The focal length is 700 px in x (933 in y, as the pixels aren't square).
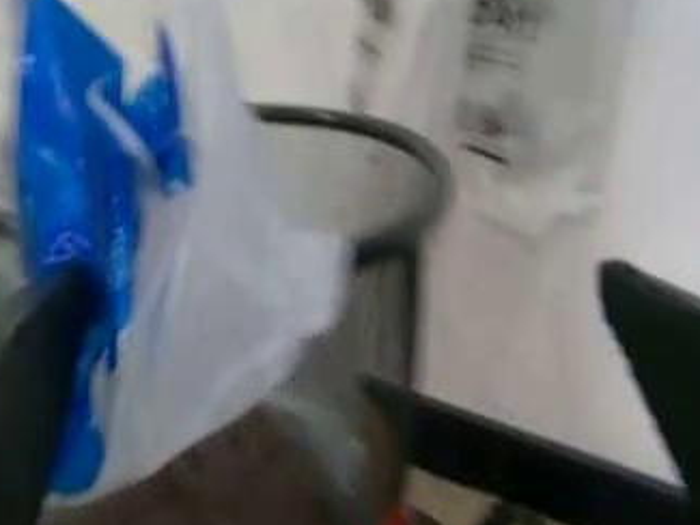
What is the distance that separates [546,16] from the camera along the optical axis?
0.51 m

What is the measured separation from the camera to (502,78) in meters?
0.53

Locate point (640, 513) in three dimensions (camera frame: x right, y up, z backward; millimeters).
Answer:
(214, -140, -543)

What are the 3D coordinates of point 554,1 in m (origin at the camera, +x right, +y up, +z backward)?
(0.140, 0.136, -0.507)

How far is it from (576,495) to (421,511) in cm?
12.0

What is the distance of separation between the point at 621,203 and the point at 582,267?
0.04 m

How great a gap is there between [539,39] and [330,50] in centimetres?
17.8

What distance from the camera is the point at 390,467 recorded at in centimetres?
28.1

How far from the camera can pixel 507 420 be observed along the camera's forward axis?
59.1cm

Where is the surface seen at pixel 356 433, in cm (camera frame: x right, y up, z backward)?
(0.1, -4.7, -25.9)

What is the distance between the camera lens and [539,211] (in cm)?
54.1

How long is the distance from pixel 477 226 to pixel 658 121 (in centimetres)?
13.9

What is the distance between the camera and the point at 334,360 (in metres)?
0.24

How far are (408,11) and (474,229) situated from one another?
0.479ft

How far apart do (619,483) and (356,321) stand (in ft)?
1.24

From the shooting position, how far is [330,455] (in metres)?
0.25

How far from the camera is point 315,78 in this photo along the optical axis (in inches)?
24.45

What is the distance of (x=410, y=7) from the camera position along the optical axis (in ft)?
1.61

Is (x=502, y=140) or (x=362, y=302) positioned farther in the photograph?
(x=502, y=140)
